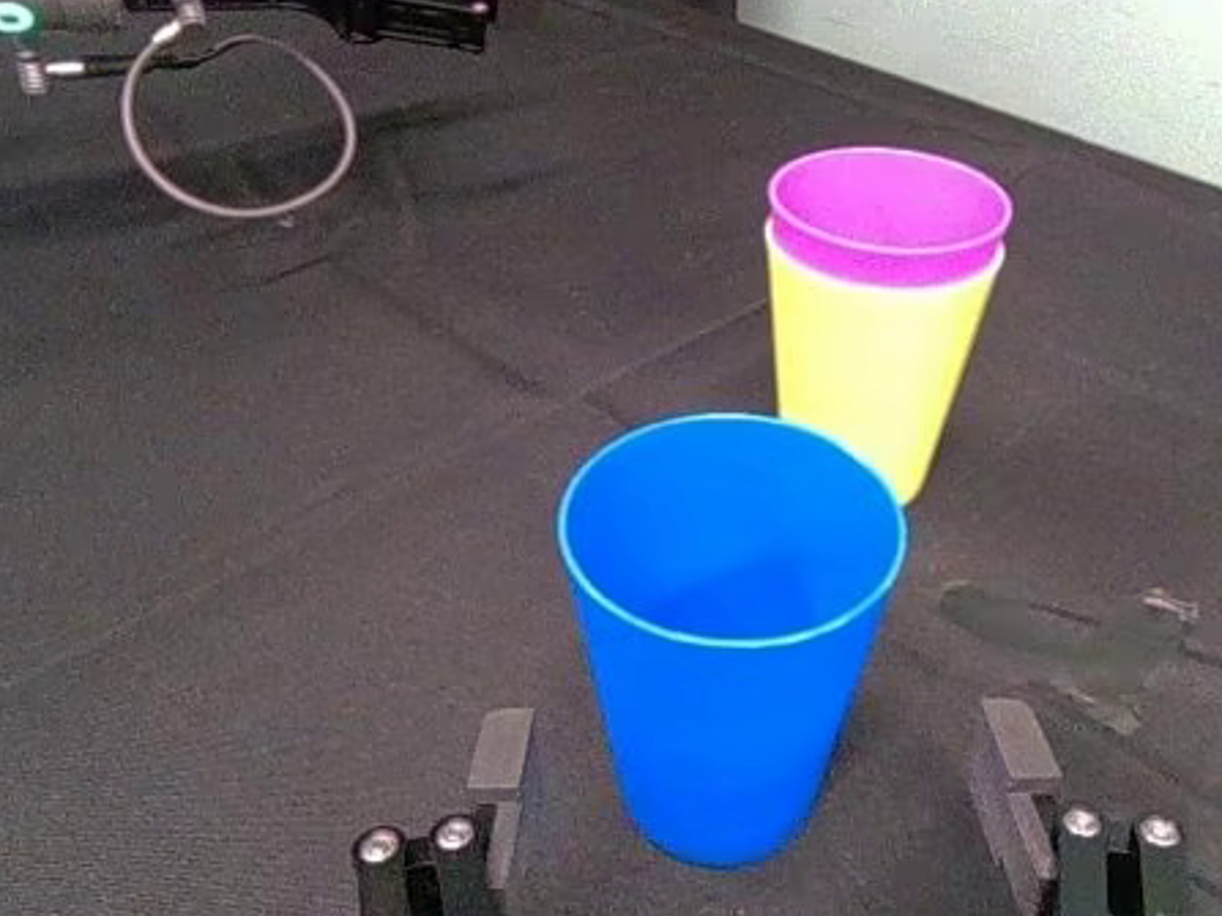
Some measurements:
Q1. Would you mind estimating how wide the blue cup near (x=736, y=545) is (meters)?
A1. Looks like 0.055 meters.

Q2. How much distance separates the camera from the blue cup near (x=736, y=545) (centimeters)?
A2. Somewhere near 24.0 centimeters.

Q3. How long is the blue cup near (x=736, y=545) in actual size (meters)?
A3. Around 0.087 meters, longest side.

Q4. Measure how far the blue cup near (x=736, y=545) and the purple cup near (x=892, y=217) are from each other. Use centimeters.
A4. Best guess: 12.4 centimeters.

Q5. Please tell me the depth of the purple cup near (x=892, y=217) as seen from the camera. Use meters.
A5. I'd estimate 0.316 meters.

